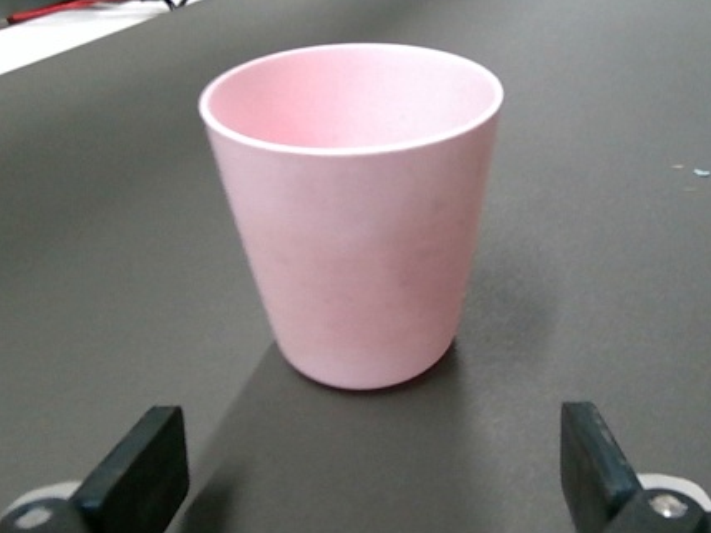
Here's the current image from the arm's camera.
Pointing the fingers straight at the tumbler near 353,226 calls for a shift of 0.4cm left and 5.9cm up.
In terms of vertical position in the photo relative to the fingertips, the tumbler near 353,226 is further up.
